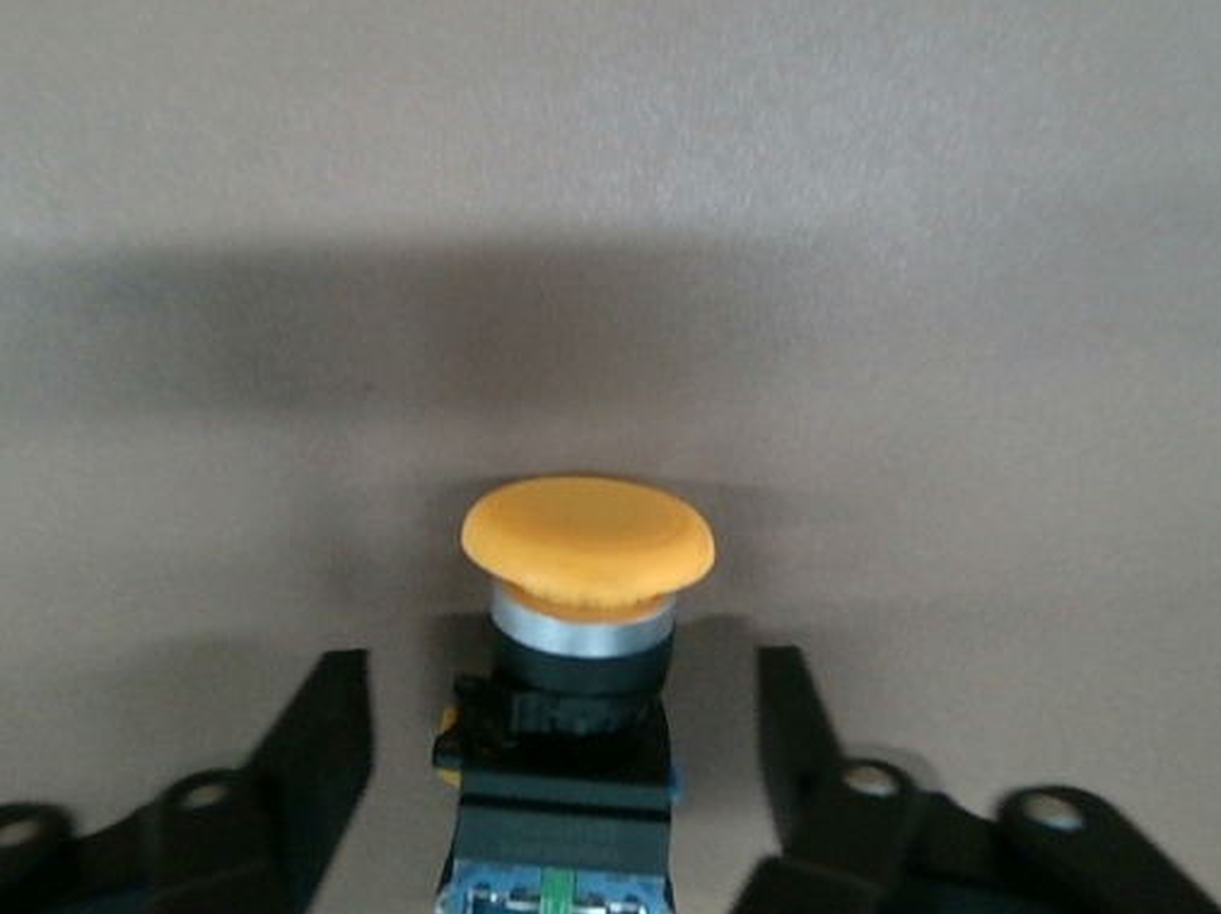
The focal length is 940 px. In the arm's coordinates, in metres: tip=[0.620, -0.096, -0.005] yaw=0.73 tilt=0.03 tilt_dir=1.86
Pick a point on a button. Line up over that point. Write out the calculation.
Button: at (587, 536)
Spot straight below the gripper: (562, 685)
Gap right in the picture ≈ 0.005 m
Gap up in the picture ≈ 0.033 m
Picture right, in the arm's axes = (cos(yaw), sin(yaw)) = (cos(0.73), sin(0.73)) = (0.745, 0.667)
Picture up, in the arm's axes = (-sin(yaw), cos(yaw)) = (-0.667, 0.745)
Move = gap right × picture right + gap up × picture up = 0.005 × (0.745, 0.667) + 0.033 × (-0.667, 0.745) = (-0.018, 0.028) m
New position = tip + move = (0.620, -0.096) + (-0.018, 0.028) = (0.602, -0.068) m
Length of the move = √((-0.018)² + 0.028²) = 0.033 m
Lined up already (within 0.02 m)? 0.033 ≥ 0.02, so no
